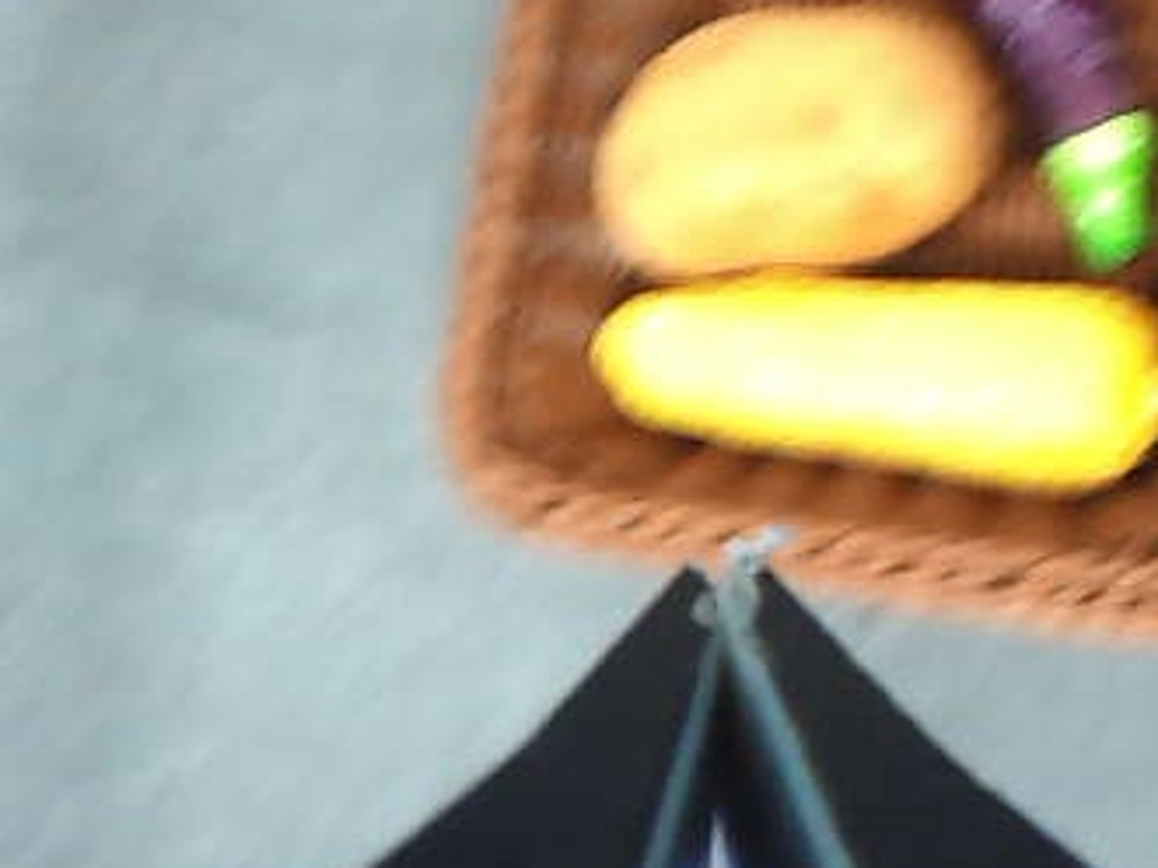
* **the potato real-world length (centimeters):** 9.4
